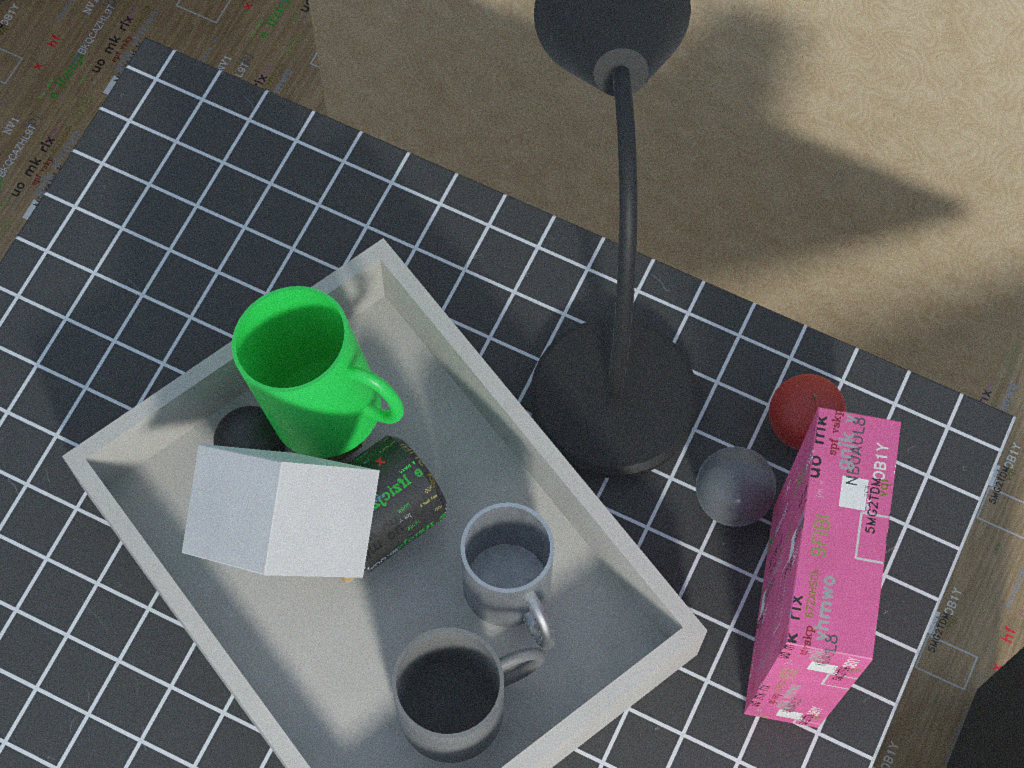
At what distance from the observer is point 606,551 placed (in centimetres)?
144.2

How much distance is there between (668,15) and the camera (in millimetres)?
1399

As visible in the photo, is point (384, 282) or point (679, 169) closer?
point (384, 282)

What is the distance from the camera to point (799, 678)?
1305mm

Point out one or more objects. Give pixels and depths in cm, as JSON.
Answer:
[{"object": "ball", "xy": [735, 486], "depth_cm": 143.9}, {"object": "box", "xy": [824, 569], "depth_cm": 124.6}]

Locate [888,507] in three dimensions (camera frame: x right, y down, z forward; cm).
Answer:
(25.1, 8.2, 126.2)

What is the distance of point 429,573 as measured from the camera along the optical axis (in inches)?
57.92

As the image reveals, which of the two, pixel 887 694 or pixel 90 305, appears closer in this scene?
pixel 887 694

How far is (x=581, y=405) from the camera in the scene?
150.7 centimetres

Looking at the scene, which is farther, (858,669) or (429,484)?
(429,484)

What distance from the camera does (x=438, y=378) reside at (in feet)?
5.02

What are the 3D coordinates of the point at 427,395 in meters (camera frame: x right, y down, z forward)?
(-0.068, 0.009, 1.525)

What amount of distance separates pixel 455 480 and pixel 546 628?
0.574ft

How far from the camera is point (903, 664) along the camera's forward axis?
1.45 meters

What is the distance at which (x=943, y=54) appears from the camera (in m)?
1.60

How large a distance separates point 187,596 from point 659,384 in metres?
0.41

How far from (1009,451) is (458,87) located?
824 millimetres

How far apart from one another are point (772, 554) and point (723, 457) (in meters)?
0.08
